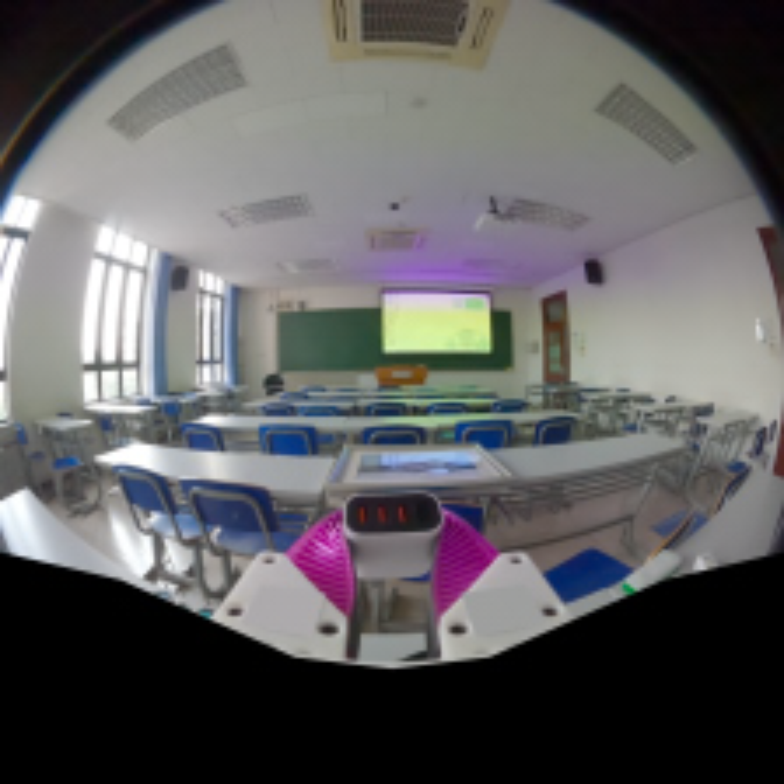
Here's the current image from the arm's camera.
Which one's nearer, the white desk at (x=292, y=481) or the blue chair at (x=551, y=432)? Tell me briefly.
The white desk, I think.
